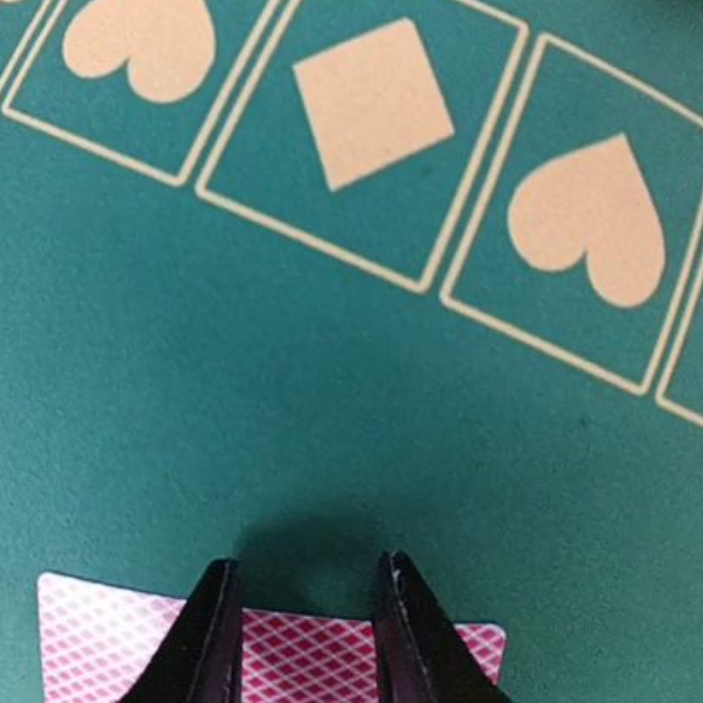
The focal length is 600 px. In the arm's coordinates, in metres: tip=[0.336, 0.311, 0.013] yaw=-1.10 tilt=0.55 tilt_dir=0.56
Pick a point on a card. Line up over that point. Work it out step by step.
Card: pixel (104, 633)
Where the gripper would land: (310, 582)
Gap right in the picture ≈ -0.039 m
Gap up in the picture ≈ -0.014 m
Picture right, in the arm's axes = (cos(yaw), sin(yaw)) = (cos(-1.10), sin(-1.10)) = (0.454, -0.891)
Picture up, in the arm's axes = (-sin(yaw), cos(yaw)) = (0.891, 0.454)
Move = gap right × picture right + gap up × picture up = -0.039 × (0.454, -0.891) + (-0.014) × (0.891, 0.454) = (-0.030, 0.028) m
Target = tip + move = (0.336, 0.311) + (-0.030, 0.028) = (0.306, 0.339) m
Length of the move = √((-0.030)² + 0.028²) = 0.041 m
Lined up to begin with (within 0.02 m)? 0.041 ≥ 0.02, so no
